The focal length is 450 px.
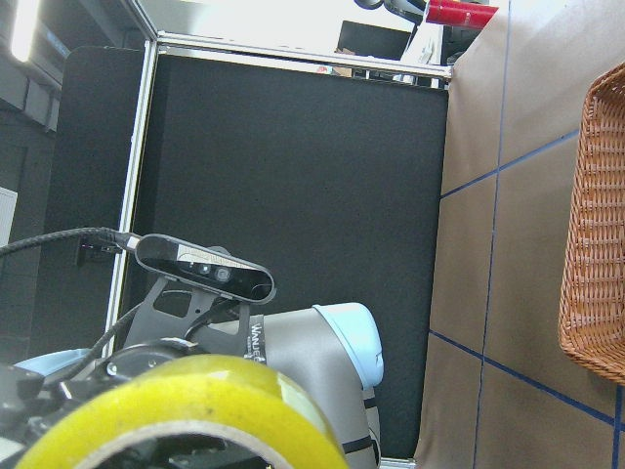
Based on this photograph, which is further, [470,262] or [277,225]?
[277,225]

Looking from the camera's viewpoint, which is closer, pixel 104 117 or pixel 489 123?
pixel 489 123

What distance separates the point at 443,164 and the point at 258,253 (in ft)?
2.028

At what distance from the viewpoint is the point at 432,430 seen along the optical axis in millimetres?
1199

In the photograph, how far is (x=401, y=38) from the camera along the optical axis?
2.094 metres

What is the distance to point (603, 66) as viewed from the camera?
2.118ft

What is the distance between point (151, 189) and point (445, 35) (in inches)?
47.52

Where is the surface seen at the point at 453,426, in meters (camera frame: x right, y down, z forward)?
(0.327, 0.452, 1.055)

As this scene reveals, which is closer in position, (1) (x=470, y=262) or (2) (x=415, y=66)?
(1) (x=470, y=262)

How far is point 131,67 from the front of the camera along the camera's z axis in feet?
4.418

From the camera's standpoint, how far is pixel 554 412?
2.202 feet

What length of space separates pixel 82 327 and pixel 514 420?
43.70 inches

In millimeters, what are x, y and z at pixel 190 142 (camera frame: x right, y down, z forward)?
(-368, -273, 1356)

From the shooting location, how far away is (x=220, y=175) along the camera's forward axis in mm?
1352

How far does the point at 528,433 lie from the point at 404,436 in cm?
62.5

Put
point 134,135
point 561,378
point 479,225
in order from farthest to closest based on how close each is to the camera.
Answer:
point 134,135 > point 479,225 > point 561,378

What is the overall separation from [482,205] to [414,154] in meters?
0.389

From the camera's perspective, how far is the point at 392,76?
55.19 inches

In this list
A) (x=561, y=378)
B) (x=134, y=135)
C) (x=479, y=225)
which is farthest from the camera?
(x=134, y=135)

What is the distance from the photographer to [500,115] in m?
0.984

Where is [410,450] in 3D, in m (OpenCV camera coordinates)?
(0.277, 0.623, 1.291)

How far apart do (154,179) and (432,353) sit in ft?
3.117

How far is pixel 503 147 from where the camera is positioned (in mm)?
954
